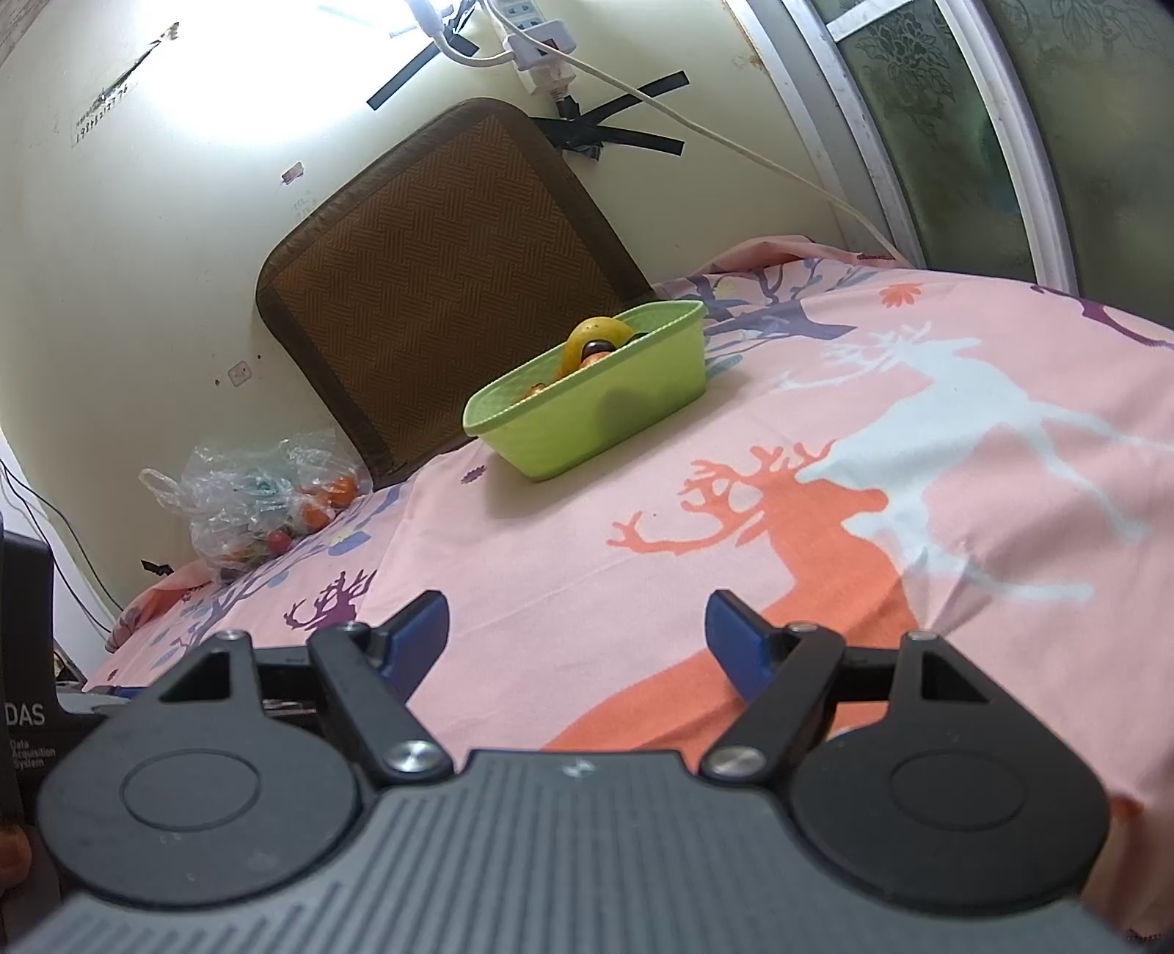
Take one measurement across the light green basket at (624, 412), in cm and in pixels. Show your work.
True size: about 14.9 cm
Opposite edges: (490, 446), (702, 325)
Size in pixels = sqrt((702 - 490)^2 + (446 - 325)^2) = 244 px
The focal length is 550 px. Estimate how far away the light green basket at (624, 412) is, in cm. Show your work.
Depth = focal length * true size / size in pixels = 550 * 14.9 / 244 = 33.6 cm
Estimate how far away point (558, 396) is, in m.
0.310
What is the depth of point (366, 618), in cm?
27.3
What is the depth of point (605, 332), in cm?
37.9
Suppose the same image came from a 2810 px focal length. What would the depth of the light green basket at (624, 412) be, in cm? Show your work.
Depth = focal length * true size / size in pixels = 2810 * 14.9 / 244 = 171.6 cm
